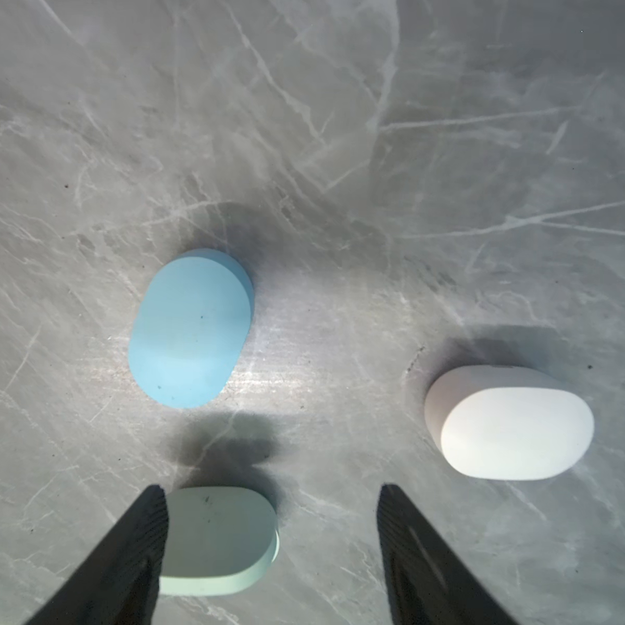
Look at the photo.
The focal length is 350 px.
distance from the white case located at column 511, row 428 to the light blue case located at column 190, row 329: 12.8cm
